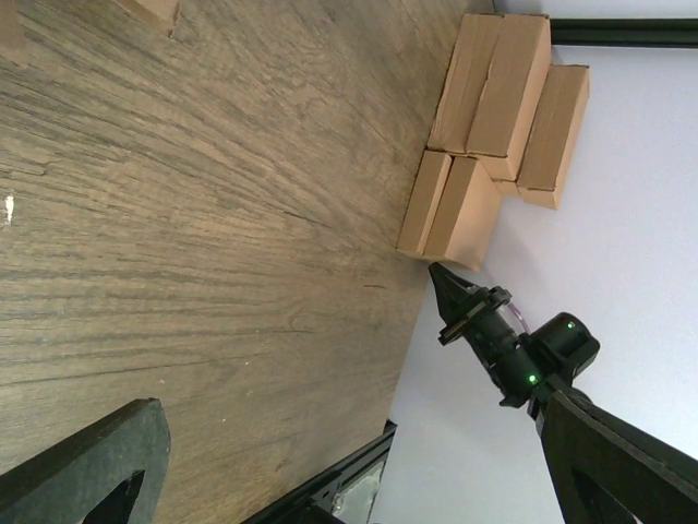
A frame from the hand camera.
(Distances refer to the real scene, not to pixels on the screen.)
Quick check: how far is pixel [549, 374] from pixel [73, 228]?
Straight line: 0.500m.

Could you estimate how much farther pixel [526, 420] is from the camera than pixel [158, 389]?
Around 0.401m deeper.

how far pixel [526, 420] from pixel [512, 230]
They're about 0.311m apart.

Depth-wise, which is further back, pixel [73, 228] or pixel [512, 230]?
It's pixel [512, 230].

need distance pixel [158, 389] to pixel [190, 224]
About 0.112m, straight-line.

